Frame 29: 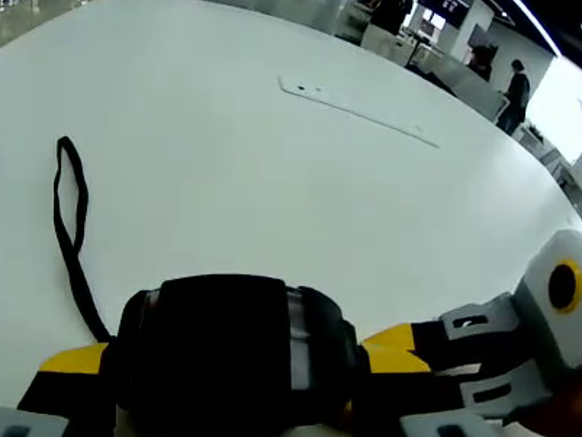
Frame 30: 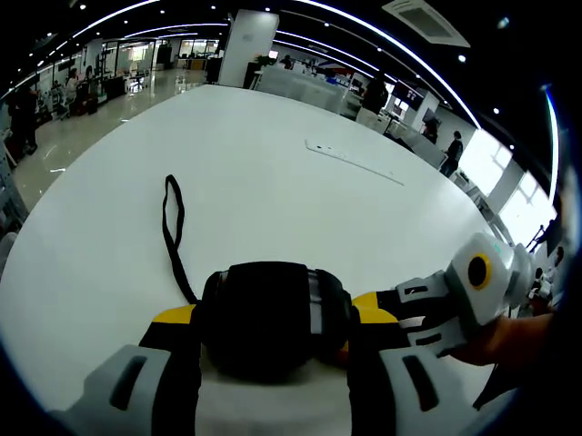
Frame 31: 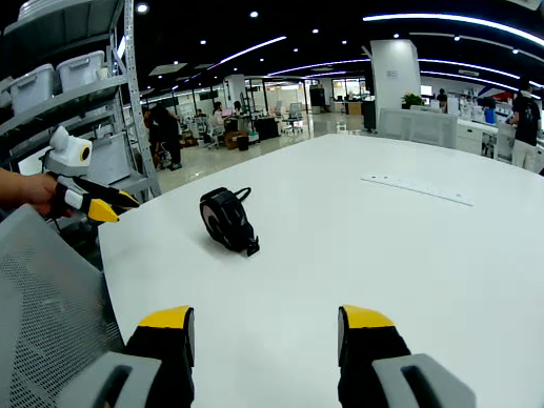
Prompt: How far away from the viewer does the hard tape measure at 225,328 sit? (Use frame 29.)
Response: About 8.2 centimeters

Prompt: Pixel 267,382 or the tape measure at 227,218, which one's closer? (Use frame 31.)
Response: Pixel 267,382

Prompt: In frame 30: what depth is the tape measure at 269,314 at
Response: About 7.9 centimeters

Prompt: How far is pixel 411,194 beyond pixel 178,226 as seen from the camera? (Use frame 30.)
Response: About 25.4 centimeters

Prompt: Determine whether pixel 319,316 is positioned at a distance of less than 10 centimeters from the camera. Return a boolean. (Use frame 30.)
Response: True

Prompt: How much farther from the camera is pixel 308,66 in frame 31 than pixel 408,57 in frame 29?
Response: 227.0 centimeters

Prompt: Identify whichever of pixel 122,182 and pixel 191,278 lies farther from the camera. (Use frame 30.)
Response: Pixel 122,182

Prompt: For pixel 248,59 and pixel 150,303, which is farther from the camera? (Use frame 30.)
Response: Pixel 248,59

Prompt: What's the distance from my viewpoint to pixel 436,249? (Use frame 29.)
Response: About 27.6 centimeters

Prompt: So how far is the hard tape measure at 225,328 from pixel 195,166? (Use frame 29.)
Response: About 17.1 centimeters

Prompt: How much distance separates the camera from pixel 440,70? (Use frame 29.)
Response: About 154.3 centimeters

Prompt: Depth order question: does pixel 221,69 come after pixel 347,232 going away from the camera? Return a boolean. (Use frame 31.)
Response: True

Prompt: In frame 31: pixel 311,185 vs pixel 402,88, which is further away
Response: Pixel 402,88

